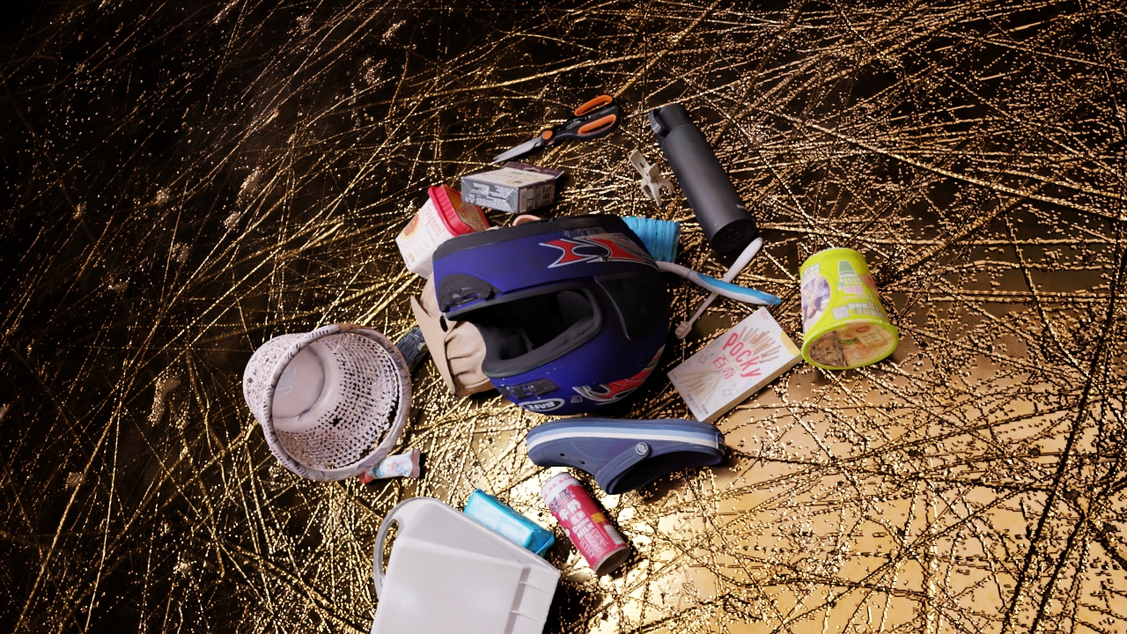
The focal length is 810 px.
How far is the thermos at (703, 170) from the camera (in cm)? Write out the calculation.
Edge pixels: (666, 104), (739, 248)
Actual span across the view ≈ 23.2 cm
Span in the image = √((739 - 666)² + (248 - 104)²) = 161 px
Depth = focal length × actual span / span in the image = 810 × 23.2 / 161 = 116.7 cm
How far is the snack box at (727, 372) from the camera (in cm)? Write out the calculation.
Edge pixels: (685, 403), (785, 332)
Actual span across the view ≈ 16.0 cm
Span in the image = √((785 - 685)² + (403 - 332)²) = 123 px
Depth = focal length × actual span / span in the image = 810 × 16.0 / 123 = 105.4 cm
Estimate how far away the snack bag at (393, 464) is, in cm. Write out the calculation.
Edge pixels: (359, 476), (419, 470)
Actual span across the view ≈ 9.1 cm
Span in the image = √((419 - 359)² + (476 - 470)²) = 60 px
Depth = focal length × actual span / span in the image = 810 × 9.1 / 60 = 122.8 cm
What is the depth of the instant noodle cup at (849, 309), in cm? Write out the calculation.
Edge pixels: (845, 247), (845, 369)
Actual span across the view ≈ 14.9 cm
Span in the image = 369 - 247 = 122 px
Depth = focal length × actual span / span in the image = 810 × 14.9 / 122 = 98.9 cm
